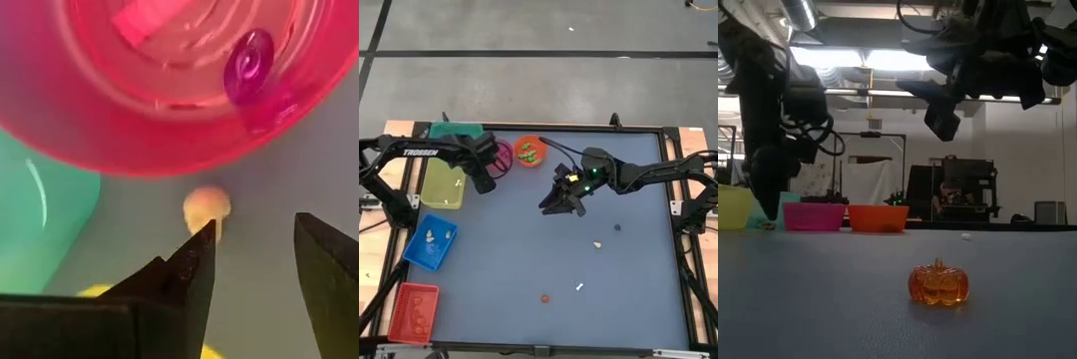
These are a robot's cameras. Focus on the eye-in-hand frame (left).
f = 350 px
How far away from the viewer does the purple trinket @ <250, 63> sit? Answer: 116 millimetres
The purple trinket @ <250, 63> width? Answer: 14 millimetres
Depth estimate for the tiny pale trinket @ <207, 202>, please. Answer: 125 millimetres
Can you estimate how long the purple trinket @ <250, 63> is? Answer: 25 millimetres
